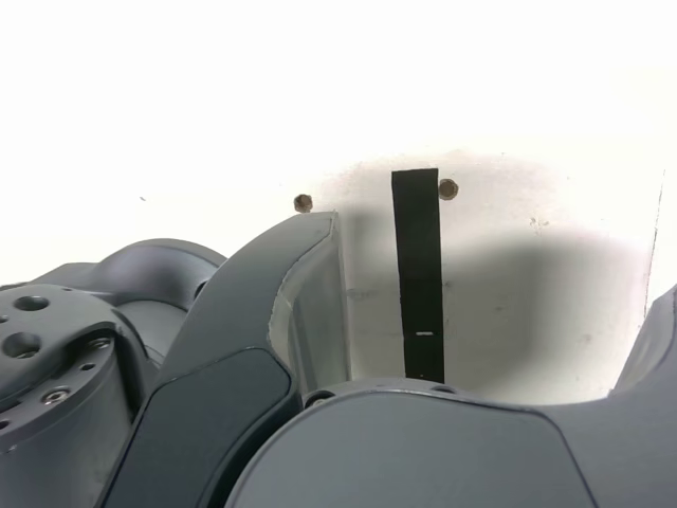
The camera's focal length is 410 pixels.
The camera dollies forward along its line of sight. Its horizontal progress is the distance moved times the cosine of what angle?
69°
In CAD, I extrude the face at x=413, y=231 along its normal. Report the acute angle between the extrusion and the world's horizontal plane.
90°
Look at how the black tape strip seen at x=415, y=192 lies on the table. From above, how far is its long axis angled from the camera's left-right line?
83°
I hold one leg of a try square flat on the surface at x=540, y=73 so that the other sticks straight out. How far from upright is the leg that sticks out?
0°
